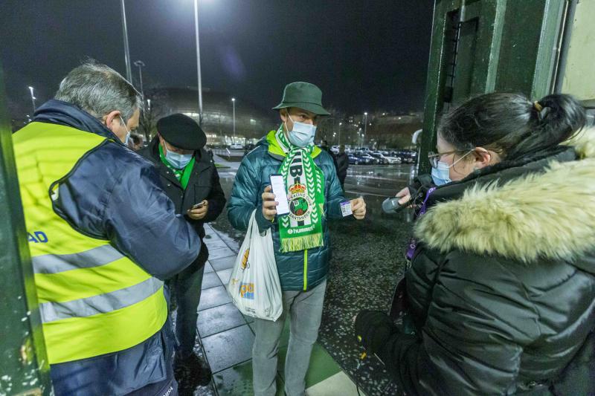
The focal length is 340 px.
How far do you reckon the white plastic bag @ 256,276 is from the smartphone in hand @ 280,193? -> Between the white plastic bag @ 256,276 and the smartphone in hand @ 280,193, the distance is 0.405 metres.
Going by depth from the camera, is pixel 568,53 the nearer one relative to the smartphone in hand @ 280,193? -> no
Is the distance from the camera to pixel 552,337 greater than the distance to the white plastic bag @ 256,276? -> no
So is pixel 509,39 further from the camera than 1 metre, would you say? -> yes
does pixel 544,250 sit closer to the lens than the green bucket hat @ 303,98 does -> yes
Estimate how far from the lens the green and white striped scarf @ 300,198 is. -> The estimated depth of the green and white striped scarf @ 300,198 from the camera is 1.639 metres.
